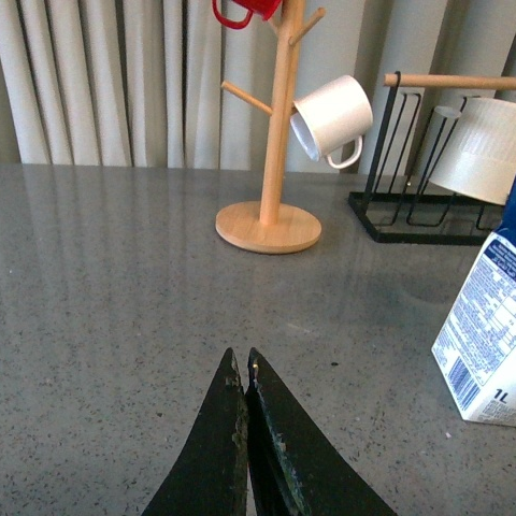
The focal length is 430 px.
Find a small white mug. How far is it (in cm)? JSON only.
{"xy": [333, 119], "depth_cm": 44.0}
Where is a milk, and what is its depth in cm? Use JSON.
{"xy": [495, 339], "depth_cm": 26.8}
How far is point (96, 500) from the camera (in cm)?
23.1
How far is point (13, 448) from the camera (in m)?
0.257
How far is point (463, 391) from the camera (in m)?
0.290
